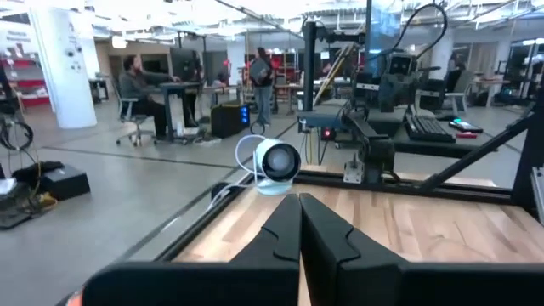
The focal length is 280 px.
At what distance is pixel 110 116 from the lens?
5.870 meters

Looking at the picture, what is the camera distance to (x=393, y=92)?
1.834ft

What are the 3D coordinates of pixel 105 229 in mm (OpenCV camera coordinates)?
(-1390, 607, 2249)

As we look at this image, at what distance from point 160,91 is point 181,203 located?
231.3cm

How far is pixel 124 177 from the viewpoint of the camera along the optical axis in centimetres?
324.7

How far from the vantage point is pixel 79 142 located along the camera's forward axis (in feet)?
14.856

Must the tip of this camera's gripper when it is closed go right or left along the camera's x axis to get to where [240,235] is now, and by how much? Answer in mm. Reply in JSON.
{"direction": "left", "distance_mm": 82}

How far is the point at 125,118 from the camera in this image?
4.062 metres

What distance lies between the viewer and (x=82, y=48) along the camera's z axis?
15.835 feet

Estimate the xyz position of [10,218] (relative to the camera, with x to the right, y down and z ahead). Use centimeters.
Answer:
(-234.5, 55.6, 242.3)

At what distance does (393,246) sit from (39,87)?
22.697ft

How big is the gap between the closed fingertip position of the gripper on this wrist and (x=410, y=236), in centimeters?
56.7

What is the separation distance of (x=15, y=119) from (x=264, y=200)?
3.156 meters

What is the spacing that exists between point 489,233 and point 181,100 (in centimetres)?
445.1

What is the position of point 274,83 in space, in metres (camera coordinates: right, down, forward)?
(0.010, -1.394, 5.349)

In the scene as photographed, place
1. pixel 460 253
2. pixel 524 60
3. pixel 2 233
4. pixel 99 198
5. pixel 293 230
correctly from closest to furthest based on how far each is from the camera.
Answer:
pixel 293 230 → pixel 460 253 → pixel 2 233 → pixel 99 198 → pixel 524 60

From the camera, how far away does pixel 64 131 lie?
16.282ft

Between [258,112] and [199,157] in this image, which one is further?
[258,112]

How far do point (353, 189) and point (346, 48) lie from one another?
857 mm

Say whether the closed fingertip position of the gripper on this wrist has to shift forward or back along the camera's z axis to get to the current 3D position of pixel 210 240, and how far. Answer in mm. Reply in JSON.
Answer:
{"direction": "forward", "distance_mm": 468}

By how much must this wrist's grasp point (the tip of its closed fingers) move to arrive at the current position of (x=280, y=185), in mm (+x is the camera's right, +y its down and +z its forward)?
(6, 68, 686)

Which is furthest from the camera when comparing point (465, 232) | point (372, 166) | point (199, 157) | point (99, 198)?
point (199, 157)

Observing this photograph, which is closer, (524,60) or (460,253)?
(460,253)

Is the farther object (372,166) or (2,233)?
(2,233)

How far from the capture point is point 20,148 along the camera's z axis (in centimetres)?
269.8

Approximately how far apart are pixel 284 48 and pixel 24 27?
475.6 cm

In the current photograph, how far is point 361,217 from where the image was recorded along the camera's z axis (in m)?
0.659
